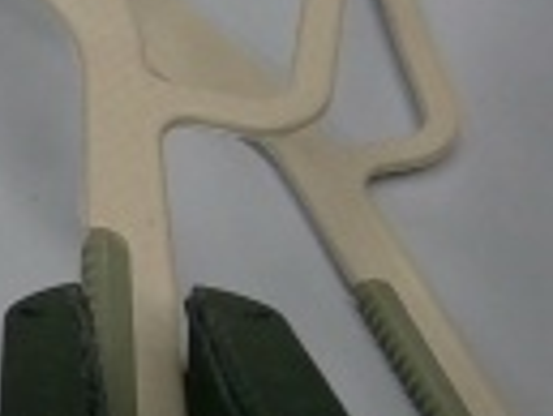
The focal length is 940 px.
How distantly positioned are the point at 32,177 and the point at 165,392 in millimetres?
104

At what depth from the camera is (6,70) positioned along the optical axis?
19.7 cm

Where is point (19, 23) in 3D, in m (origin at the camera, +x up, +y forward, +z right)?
(0.041, 0.204, -0.057)

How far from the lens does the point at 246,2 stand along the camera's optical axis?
0.210m

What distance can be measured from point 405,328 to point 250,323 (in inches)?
3.20

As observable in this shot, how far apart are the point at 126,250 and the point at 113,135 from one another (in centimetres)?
2.0

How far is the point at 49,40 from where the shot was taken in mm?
202

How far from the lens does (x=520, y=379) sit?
0.170m

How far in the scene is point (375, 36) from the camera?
0.207 m

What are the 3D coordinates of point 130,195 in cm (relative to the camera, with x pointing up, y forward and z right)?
(0.1, 10.2, -1.6)

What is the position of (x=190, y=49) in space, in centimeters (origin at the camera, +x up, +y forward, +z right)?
(3.3, 19.9, -1.9)

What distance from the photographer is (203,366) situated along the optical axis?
0.289 feet

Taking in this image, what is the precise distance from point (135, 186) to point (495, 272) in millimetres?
95

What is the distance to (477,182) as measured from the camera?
19.0 cm

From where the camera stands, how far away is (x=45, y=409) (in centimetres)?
7.5

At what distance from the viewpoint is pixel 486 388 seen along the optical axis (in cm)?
16.7
